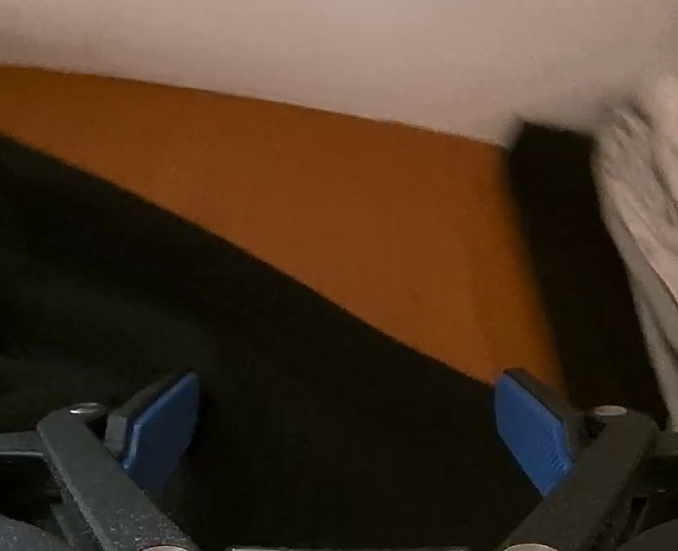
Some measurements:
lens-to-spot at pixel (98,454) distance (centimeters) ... 8
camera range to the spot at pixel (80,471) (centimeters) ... 7
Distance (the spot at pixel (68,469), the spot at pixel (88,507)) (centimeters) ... 1
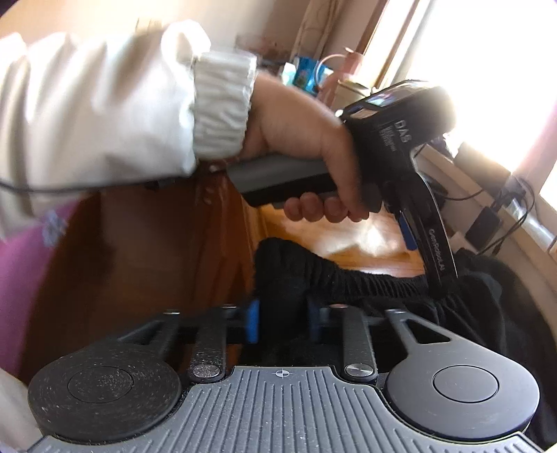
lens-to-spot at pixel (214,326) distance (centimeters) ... 8
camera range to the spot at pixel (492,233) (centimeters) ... 32
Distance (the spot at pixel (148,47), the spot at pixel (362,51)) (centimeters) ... 97
